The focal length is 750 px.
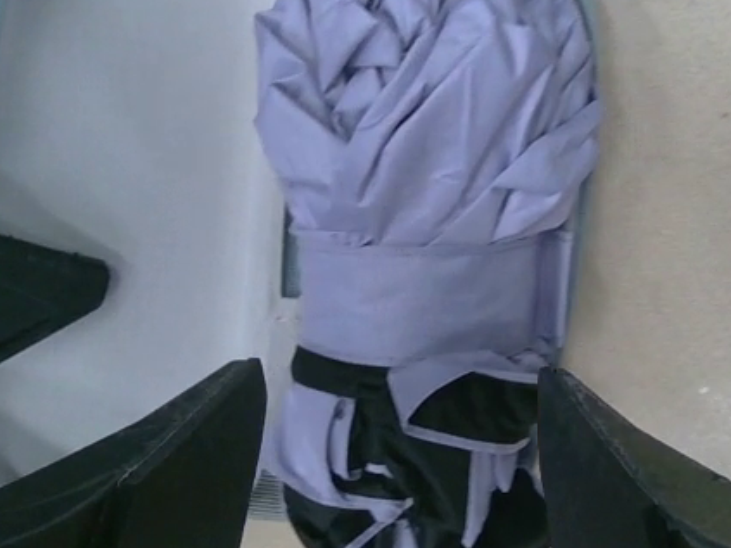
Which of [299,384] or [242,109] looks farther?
[242,109]

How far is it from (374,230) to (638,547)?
106 millimetres

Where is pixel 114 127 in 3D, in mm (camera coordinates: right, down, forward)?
(-71, -42, 220)

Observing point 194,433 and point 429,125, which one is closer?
point 194,433

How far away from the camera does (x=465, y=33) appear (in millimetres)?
162

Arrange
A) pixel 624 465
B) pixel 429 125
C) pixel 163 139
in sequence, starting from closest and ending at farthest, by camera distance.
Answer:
pixel 624 465 < pixel 429 125 < pixel 163 139

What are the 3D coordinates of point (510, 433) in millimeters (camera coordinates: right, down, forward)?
(35, 38, 178)

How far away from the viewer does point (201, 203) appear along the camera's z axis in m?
0.240

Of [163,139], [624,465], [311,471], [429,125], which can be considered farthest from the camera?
[163,139]

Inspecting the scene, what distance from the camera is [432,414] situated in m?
0.174

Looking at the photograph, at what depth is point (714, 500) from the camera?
0.080 metres

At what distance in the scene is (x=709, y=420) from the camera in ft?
0.684

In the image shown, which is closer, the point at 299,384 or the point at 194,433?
the point at 194,433

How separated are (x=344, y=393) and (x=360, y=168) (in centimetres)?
5.4

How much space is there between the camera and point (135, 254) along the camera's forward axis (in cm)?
23.0

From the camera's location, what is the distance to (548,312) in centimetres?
19.5

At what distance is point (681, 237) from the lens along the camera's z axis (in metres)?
0.203

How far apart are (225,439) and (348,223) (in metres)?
0.065

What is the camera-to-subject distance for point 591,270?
0.700ft

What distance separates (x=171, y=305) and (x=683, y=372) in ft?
0.513

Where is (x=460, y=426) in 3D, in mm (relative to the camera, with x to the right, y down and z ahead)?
(23, 36, 175)

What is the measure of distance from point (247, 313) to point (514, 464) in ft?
0.346

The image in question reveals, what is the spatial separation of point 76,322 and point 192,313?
39 millimetres
